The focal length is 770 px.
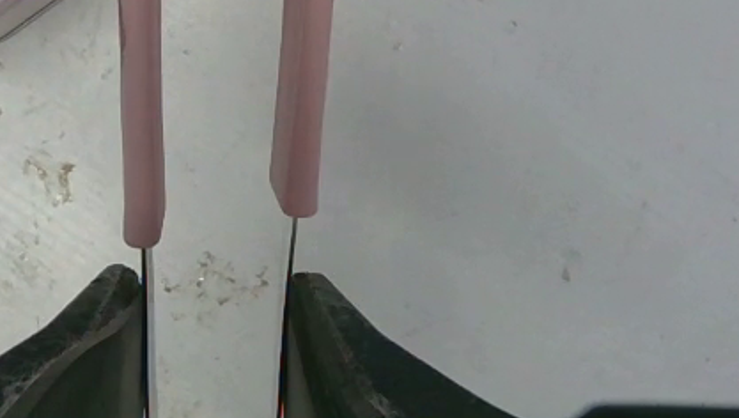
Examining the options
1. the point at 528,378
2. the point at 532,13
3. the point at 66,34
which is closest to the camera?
the point at 66,34

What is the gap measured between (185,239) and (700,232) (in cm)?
18.5

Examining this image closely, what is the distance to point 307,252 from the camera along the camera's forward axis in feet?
0.92

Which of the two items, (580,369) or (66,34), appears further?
(580,369)

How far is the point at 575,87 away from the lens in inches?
11.02

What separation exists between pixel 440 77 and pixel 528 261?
0.07m

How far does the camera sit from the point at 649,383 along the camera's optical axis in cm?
31.2

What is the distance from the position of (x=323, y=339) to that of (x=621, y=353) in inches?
9.04

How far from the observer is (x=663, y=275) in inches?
11.91

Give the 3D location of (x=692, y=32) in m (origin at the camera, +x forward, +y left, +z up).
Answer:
(0.282, -0.107, 0.060)

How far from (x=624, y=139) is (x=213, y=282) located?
0.502 feet

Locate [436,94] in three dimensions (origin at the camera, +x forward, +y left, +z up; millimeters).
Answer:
(272, -22, 39)

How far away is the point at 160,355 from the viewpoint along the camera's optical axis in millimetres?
279

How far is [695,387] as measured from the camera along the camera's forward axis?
12.42 inches

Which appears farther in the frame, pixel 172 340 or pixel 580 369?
pixel 580 369

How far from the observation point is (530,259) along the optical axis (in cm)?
29.3

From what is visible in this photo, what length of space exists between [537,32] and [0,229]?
0.654ft

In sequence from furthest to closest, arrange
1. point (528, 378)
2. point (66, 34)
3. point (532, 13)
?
point (528, 378) > point (532, 13) > point (66, 34)

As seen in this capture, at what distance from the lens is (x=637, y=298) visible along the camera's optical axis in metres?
0.30

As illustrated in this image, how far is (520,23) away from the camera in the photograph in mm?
271

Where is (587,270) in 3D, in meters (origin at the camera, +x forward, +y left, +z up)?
(0.297, -0.077, -0.022)

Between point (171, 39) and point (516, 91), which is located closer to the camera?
point (171, 39)

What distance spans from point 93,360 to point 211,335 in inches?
7.63
